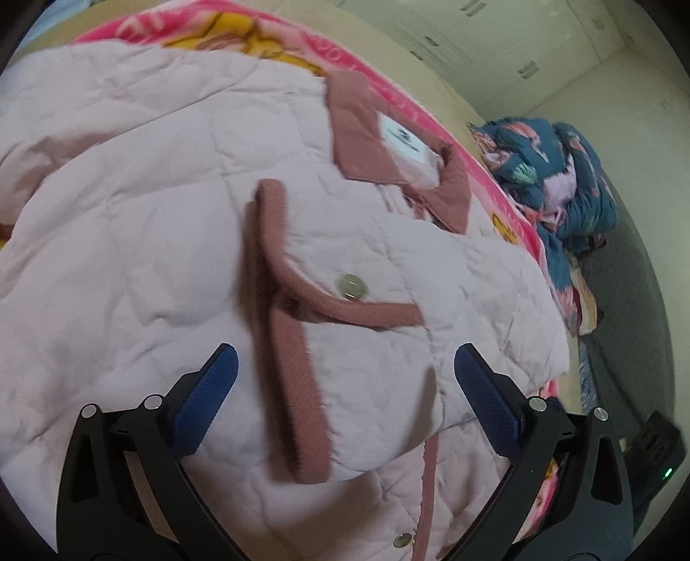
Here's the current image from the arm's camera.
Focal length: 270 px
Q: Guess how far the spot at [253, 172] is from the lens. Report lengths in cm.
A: Roughly 15.1 centimetres.
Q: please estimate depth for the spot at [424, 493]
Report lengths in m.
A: Roughly 0.133 metres.
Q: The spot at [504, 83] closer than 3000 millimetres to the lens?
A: Yes.
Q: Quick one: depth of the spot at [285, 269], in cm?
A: Roughly 10.7 centimetres.
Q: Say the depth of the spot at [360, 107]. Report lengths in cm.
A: Roughly 22.6 centimetres.
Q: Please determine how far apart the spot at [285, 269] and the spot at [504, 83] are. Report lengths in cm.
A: Roughly 282.2 centimetres.
